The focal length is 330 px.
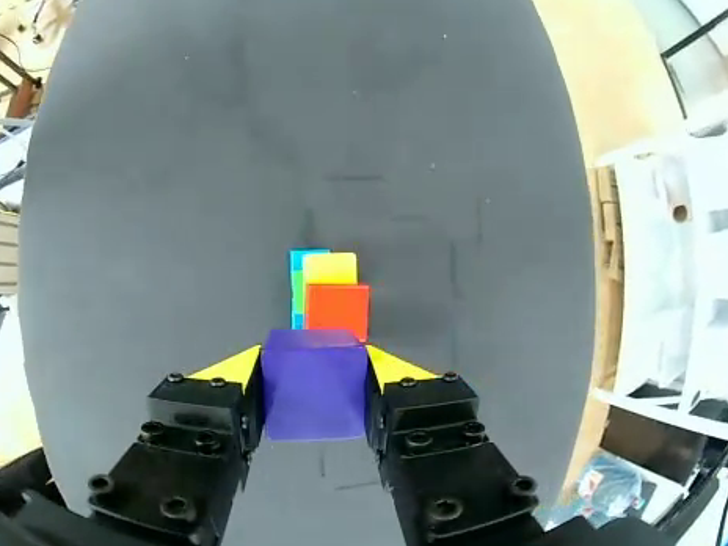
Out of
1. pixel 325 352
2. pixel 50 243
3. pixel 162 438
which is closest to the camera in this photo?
pixel 162 438

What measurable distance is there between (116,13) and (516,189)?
20.34 inches

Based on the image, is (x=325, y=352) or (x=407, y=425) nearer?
(x=407, y=425)

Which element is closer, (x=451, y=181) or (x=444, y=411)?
(x=444, y=411)

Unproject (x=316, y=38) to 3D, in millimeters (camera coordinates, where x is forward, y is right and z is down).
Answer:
(273, -43, -236)

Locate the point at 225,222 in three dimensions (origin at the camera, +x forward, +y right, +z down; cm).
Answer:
(26.1, -11.7, -4.2)

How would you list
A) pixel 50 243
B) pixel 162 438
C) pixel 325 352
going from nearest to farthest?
pixel 162 438, pixel 325 352, pixel 50 243

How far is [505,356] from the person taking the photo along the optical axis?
31.6 centimetres

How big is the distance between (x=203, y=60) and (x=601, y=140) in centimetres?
174.6

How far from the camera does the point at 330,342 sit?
4.35 inches

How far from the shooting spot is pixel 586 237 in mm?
339

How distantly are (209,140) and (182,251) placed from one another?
0.103 metres

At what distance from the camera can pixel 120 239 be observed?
0.240 metres

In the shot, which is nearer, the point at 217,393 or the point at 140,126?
the point at 217,393

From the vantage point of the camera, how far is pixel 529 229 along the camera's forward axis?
0.320 metres

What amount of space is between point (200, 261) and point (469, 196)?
0.836 feet

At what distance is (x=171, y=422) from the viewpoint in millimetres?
70

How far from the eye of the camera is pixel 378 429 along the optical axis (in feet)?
0.288

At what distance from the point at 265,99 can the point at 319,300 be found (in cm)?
20.0

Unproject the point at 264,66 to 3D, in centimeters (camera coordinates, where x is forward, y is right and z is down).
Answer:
(26.3, -9.2, -19.7)

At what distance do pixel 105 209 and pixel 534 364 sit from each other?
46.4 centimetres

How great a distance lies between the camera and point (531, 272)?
0.321m

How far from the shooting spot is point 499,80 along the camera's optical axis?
0.315 metres
